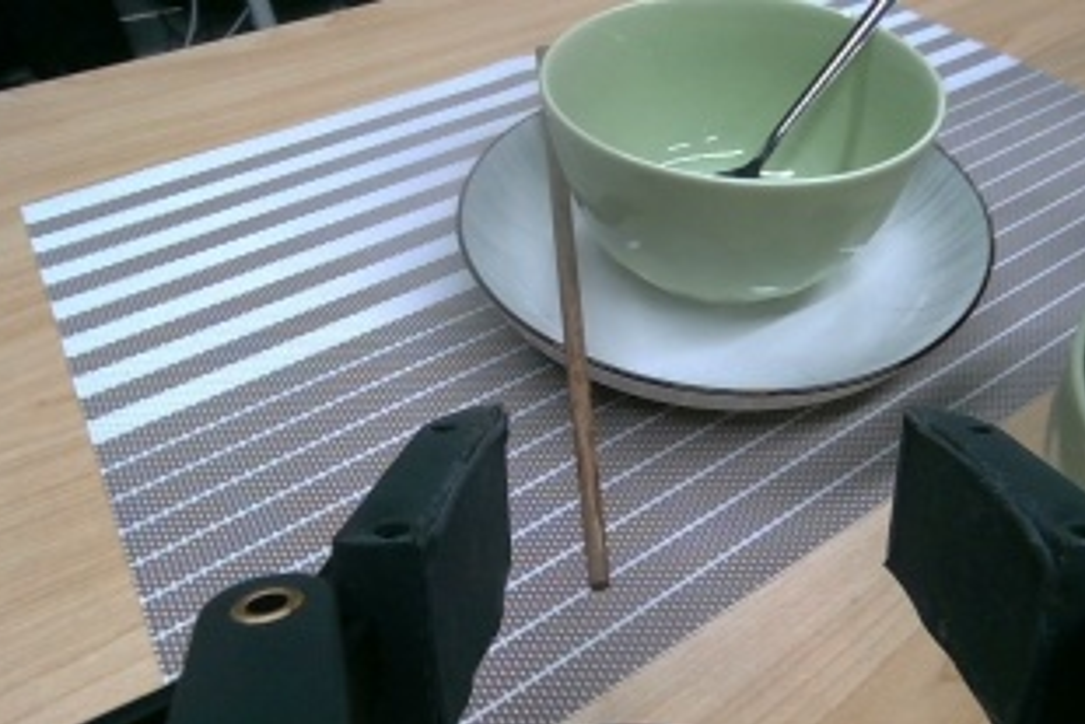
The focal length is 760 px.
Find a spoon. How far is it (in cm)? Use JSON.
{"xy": [834, 68], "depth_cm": 25.4}
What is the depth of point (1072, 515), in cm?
7.4
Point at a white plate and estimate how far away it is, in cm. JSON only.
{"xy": [782, 355], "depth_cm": 24.6}
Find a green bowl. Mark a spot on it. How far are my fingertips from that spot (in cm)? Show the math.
Where the fingertips would meet: at (695, 471), depth ~ 11.4 cm
Green bowl: at (677, 75), depth ~ 27.7 cm
Forward = object depth - fingertip depth = 27.7 - 11.4 = 16.3 cm
Right of the fingertips ~ 0.7 cm
Down from the fingertips ~ -13.4 cm
Straight-line distance = sqrt(forward**2 + right**2 + down**2) = sqrt(16.3**2 + 0.7**2 + (-13.4)**2) = 21.1 cm
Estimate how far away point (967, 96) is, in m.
0.371
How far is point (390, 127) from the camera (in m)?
0.349
